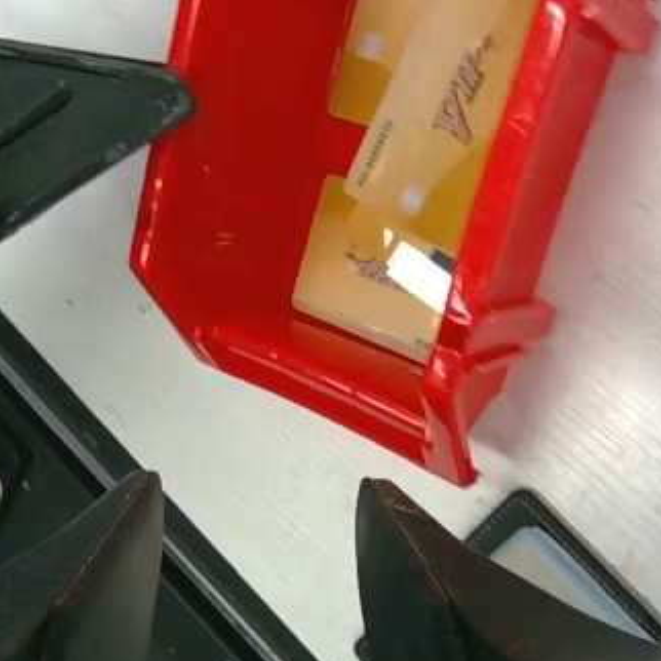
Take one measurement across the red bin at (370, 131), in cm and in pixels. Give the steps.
Physical size ≈ 12.7 cm
Opposite edges: (170, 60), (560, 199)
Size in pixels = √((560 − 170)² + (199 − 60)²) = 414 px
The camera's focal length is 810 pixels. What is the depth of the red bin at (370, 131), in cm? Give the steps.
Depth = focal length × physical size ÷ size in pixels = 810 × 12.7 ÷ 414 = 24.8 cm
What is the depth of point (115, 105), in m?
0.24
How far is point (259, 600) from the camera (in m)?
0.36
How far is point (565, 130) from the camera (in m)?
0.23
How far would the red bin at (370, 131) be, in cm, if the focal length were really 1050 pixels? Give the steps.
Depth = focal length × physical size ÷ size in pixels = 1050 × 12.7 ÷ 414 = 32.2 cm
